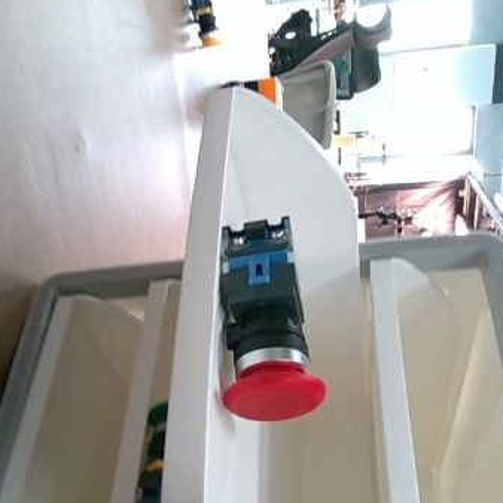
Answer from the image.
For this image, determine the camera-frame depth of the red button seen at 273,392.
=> Maybe 21.8 cm.
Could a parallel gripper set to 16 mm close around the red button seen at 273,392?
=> nope
